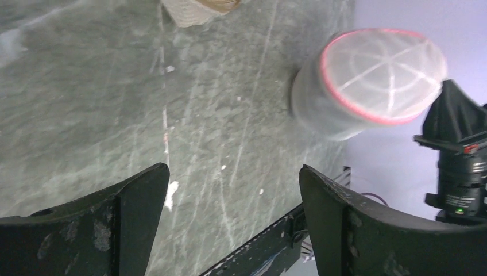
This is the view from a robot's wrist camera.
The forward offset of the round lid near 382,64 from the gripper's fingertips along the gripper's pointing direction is 19.2 cm.
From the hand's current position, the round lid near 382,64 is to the right.
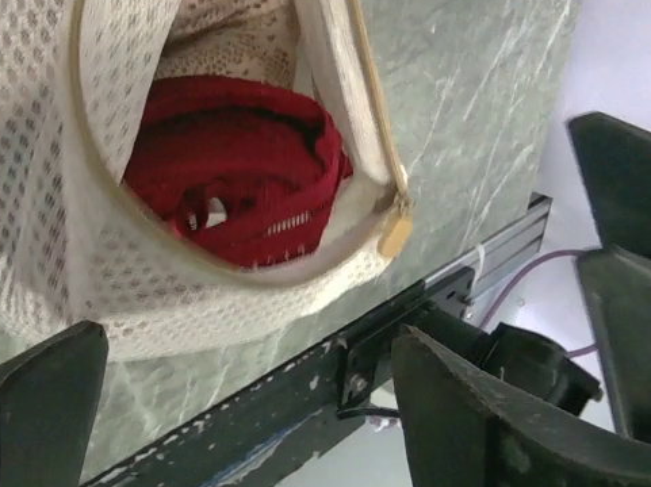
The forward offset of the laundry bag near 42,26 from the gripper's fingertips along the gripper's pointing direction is 5.0 cm.
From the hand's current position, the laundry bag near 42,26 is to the left.
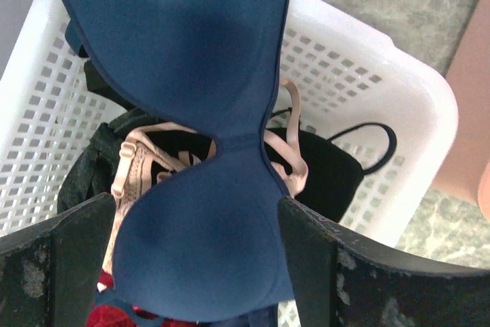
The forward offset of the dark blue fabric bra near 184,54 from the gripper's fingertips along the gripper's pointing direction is 6.3 cm.
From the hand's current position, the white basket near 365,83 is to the right.
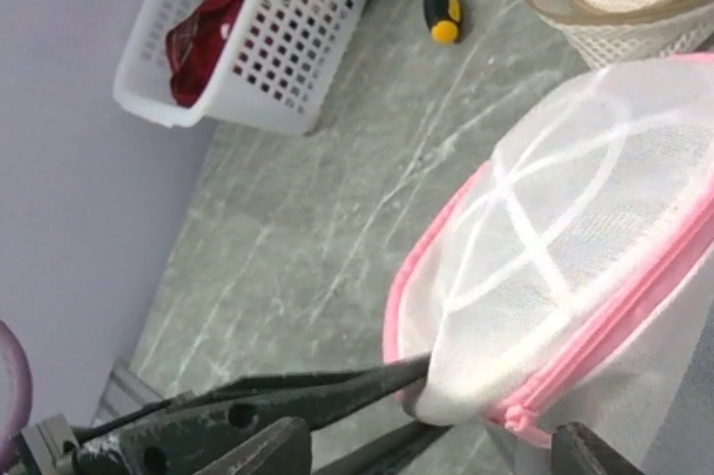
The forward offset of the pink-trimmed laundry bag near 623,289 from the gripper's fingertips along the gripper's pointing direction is 4.4 cm.
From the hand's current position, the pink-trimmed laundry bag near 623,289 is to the right.
